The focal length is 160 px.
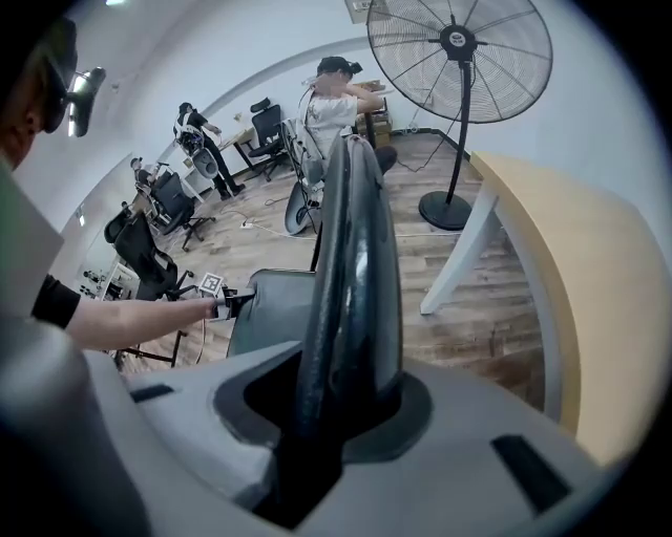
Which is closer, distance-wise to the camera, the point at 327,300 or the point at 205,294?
the point at 327,300

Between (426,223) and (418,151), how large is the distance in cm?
128.9

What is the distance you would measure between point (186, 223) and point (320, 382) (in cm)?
294.6

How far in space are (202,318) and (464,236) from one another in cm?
79.9

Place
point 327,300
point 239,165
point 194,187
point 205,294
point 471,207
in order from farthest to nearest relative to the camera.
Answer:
point 194,187 → point 239,165 → point 471,207 → point 205,294 → point 327,300

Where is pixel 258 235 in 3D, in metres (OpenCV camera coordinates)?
(-0.733, -0.356, 1.535)

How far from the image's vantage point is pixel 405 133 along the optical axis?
1849mm

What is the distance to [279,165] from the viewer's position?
7.184ft

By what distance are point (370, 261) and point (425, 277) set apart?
38.51 inches

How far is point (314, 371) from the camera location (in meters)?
0.061

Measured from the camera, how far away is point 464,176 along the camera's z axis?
1.155m

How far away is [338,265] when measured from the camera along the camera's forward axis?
6.6 centimetres

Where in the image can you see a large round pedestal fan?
(462, 52)

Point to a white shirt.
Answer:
[330,110]

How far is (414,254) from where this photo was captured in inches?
37.43

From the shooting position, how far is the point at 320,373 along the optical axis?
61 mm

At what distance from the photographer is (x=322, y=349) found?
0.062m

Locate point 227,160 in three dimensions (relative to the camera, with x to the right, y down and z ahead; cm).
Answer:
(-206.0, -218.9, 248.9)

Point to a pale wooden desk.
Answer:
(567,274)
